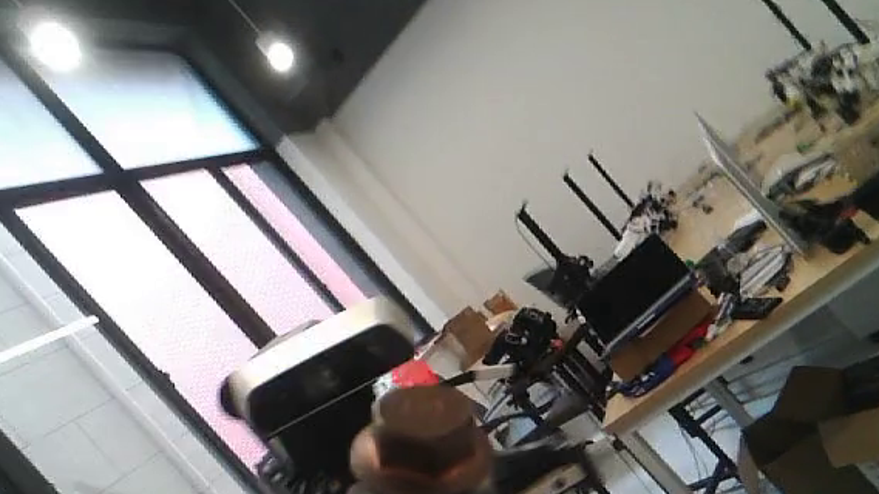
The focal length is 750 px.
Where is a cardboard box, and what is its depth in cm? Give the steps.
Position in the image: (635, 355)
Edges: (614, 372), (708, 299)
Apparent size = sqrt((708 - 614)^2 + (372 - 299)^2) = 119 px
Physical size ≈ 29.1 cm
Depth = focal length * physical size / apparent size = 750 * 29.1 / 119 = 183.4 cm
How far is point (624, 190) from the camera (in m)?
4.673
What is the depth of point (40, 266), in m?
3.091
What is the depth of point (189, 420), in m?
3.220
